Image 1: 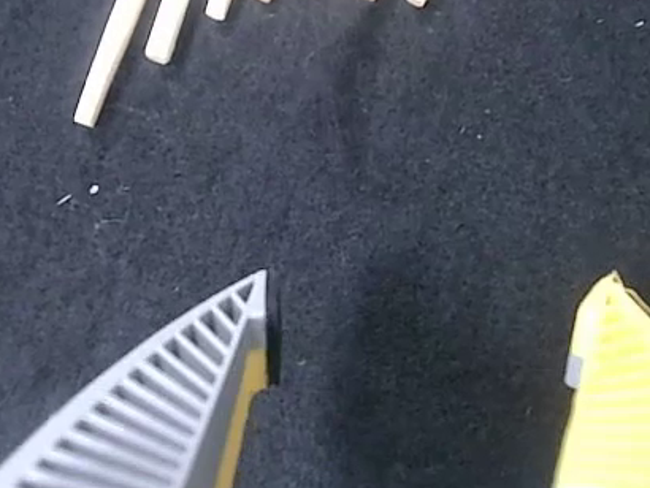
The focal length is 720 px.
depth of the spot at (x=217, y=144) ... 6.1 in.
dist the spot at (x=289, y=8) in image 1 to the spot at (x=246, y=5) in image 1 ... 0.4 in.
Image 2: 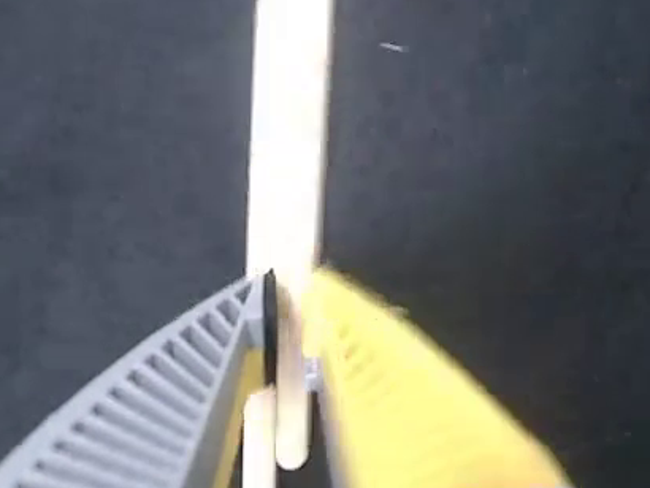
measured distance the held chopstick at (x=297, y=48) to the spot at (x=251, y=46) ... 0.3 in.
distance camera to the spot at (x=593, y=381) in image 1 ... 4.3 in.
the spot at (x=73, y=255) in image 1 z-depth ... 6.2 in.
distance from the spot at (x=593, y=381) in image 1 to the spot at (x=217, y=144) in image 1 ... 3.5 in.
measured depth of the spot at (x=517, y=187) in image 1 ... 5.7 in.
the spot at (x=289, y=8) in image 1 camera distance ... 6.2 in.
